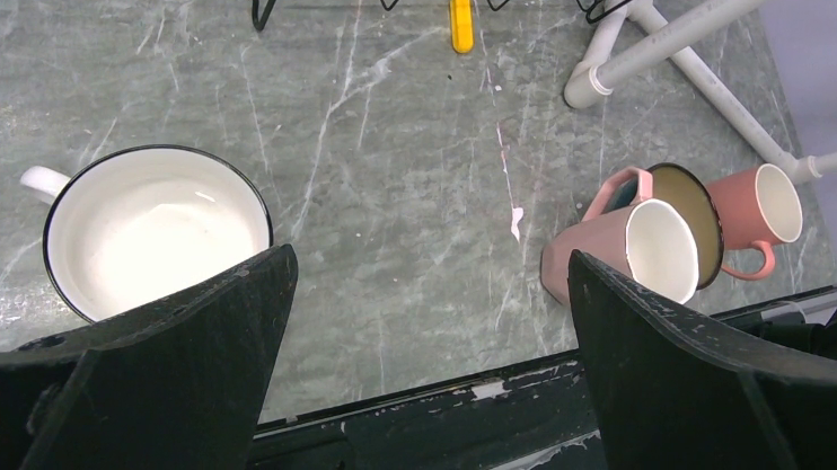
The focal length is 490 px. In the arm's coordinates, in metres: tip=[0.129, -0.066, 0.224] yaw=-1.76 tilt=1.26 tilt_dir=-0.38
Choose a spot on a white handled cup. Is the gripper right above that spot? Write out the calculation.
White handled cup: at (142, 228)
Where the gripper would land: (277, 314)
Error right in the picture ~ -0.087 m
Error up in the picture ~ 0.044 m
Picture right, in the arm's axes = (cos(yaw), sin(yaw)) = (cos(-1.76), sin(-1.76)) = (-0.188, -0.982)
Picture up, in the arm's axes = (-sin(yaw), cos(yaw)) = (0.982, -0.188)
Move = error right * picture right + error up * picture up = -0.087 * (-0.188, -0.982) + 0.044 * (0.982, -0.188) = (0.060, 0.077) m
New position = tip + move = (0.129, -0.066) + (0.060, 0.077) = (0.189, 0.011) m
Distance to move = sqrt(0.060**2 + 0.077**2) = 0.098 m
Lined up (within 0.02 m)? 0.098 >= 0.02, so no
